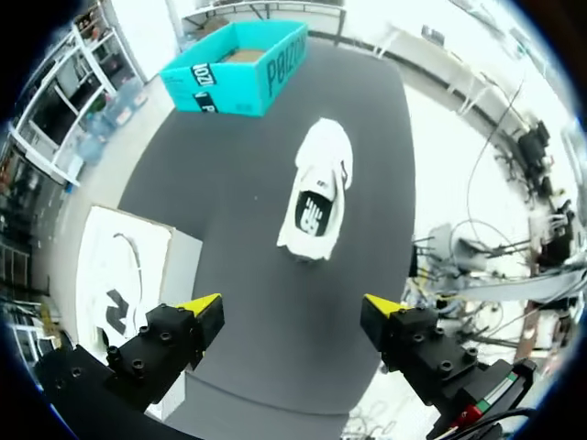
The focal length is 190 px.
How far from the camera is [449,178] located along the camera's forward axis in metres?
1.31

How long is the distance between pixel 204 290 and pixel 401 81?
3.050ft

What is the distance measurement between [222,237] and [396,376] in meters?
1.41

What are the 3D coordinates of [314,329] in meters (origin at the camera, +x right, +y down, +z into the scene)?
(0.037, 0.185, 0.305)

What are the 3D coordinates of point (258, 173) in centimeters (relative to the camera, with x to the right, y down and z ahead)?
(-7.1, -10.3, 37.8)

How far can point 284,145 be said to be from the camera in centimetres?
39.8

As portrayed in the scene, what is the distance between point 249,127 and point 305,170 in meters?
0.22

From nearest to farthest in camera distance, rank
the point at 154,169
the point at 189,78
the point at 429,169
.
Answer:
1. the point at 189,78
2. the point at 154,169
3. the point at 429,169

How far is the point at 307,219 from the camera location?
1.023 ft

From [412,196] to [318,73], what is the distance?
1.560 ft

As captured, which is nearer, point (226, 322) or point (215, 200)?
point (226, 322)

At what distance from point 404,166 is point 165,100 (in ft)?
2.37

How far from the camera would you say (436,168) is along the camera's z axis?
1.33m

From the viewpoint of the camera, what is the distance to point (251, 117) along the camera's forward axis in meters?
0.42

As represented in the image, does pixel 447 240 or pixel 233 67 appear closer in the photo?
pixel 233 67

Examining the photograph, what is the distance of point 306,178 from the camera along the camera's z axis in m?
0.29

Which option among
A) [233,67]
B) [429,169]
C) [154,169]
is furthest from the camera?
[429,169]

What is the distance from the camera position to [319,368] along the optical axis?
0.28 meters

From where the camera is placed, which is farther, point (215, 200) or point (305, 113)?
point (305, 113)

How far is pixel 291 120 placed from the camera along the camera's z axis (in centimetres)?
41.8

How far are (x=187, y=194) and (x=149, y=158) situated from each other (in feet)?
0.64

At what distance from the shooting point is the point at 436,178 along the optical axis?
4.245 feet

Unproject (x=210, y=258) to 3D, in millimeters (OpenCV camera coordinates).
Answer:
(-153, 63, 332)
